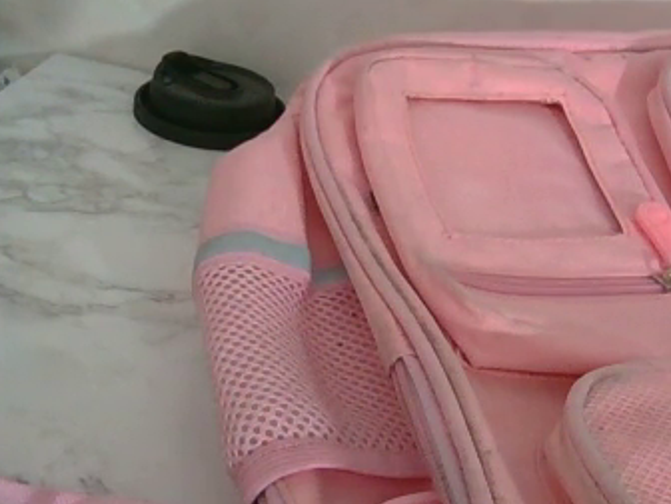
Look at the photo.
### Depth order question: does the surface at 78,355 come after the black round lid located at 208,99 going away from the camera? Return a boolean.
false

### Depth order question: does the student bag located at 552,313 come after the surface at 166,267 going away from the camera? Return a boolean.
false

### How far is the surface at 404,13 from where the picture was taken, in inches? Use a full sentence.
The surface at 404,13 is at a depth of 18.3 inches.

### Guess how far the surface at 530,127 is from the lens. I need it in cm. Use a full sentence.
The surface at 530,127 appears at a camera distance of 32.3 centimetres.

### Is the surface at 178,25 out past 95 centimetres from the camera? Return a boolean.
false

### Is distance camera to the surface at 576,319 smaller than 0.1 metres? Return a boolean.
false

